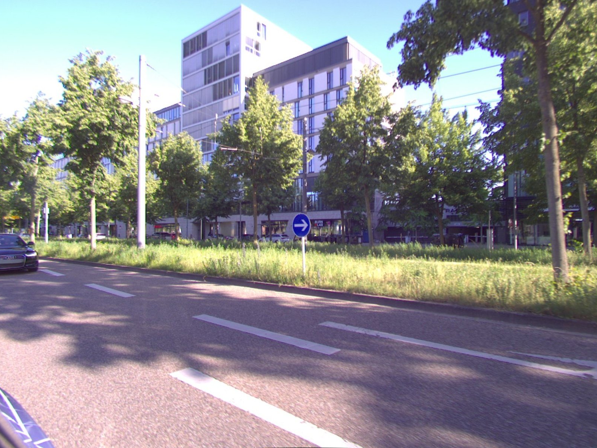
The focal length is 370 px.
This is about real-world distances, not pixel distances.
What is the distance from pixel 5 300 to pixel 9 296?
619mm

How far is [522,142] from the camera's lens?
653 inches

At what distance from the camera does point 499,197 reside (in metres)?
46.2

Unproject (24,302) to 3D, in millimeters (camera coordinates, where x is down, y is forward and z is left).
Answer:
(1642, 8130, 5869)

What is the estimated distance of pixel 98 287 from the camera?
33.0 ft

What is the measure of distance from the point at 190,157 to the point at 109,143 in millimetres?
15465

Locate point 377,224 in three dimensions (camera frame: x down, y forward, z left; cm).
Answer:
(10, 5630, -1210)

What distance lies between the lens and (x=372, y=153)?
75.5 feet

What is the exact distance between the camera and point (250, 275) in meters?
9.95

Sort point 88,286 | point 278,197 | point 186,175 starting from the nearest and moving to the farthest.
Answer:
point 88,286 → point 186,175 → point 278,197

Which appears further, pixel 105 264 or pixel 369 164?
pixel 369 164

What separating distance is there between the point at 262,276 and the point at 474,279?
16.3 feet

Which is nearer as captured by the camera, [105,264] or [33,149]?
[105,264]

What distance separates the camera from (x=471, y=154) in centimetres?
2898

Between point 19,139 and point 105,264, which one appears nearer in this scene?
point 105,264

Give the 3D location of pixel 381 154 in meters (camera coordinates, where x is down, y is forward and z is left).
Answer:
(-3.78, 20.57, -4.61)

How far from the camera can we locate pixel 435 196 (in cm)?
2851

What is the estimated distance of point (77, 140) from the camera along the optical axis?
59.9 ft

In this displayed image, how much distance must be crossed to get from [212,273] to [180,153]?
80.9ft

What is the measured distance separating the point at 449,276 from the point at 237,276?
218 inches

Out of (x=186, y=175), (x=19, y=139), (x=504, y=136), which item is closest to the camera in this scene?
(x=504, y=136)

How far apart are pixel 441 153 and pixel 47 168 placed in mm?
30013

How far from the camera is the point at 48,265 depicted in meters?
18.4
